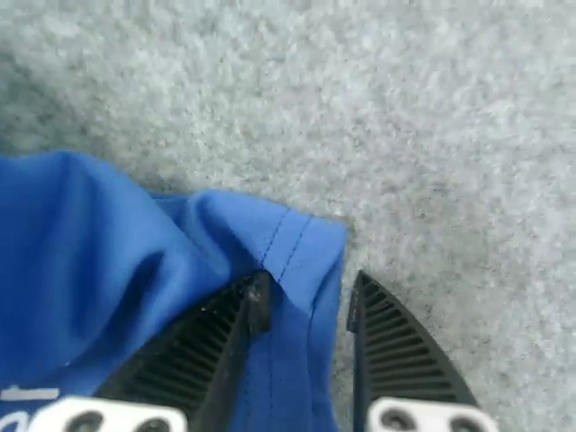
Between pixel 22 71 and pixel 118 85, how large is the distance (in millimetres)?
24

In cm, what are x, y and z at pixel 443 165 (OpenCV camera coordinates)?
(4.9, -1.7, 13.7)

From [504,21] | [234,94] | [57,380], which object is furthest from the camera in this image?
[504,21]

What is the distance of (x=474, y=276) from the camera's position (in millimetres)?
140

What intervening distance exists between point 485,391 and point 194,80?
0.461 ft

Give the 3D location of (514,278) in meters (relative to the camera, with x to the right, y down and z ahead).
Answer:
(0.076, 0.022, 0.144)

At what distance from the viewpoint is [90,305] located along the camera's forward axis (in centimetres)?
10.2

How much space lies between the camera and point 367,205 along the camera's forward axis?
0.131 meters

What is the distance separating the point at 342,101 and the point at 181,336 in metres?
0.084

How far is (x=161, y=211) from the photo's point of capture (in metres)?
0.104

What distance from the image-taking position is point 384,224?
0.132 meters

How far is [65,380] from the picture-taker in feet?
0.330

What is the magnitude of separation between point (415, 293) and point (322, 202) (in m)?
0.044

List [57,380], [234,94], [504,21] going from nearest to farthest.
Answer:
[57,380], [234,94], [504,21]

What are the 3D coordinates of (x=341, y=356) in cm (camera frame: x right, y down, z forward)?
(1.4, 4.3, 12.4)

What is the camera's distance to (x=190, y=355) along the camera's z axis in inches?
3.62

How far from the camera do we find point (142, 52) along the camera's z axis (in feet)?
0.378

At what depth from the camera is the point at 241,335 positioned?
10.8 centimetres

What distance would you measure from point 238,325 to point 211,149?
0.051 m

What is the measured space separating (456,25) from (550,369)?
0.415 feet

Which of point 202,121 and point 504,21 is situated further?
point 504,21

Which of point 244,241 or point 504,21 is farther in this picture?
point 504,21

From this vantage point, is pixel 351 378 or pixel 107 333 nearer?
pixel 107 333
